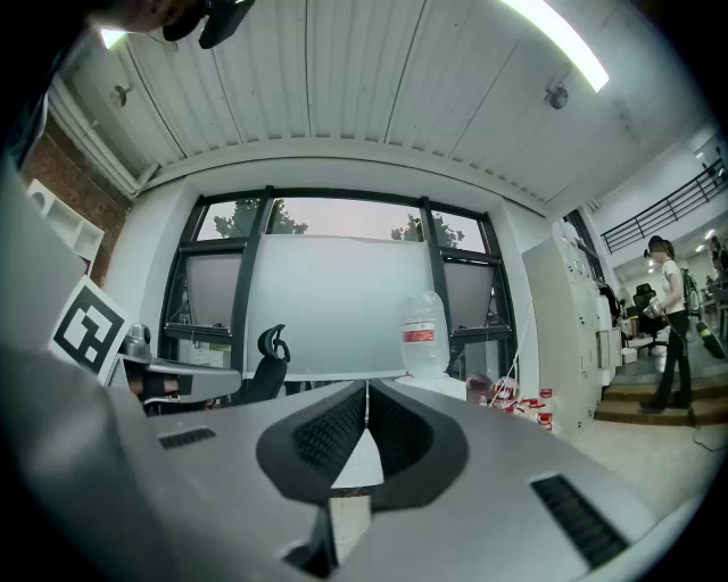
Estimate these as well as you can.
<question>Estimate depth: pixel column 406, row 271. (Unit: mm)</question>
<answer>About 1496 millimetres from the camera.</answer>
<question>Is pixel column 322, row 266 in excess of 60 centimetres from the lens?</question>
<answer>Yes.</answer>
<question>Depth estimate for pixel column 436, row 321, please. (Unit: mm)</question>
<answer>I'd say 816 millimetres.</answer>
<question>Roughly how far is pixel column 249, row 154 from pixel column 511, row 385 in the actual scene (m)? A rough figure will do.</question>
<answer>Straight line: 3.14 metres.</answer>
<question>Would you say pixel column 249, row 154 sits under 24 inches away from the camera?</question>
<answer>No.</answer>
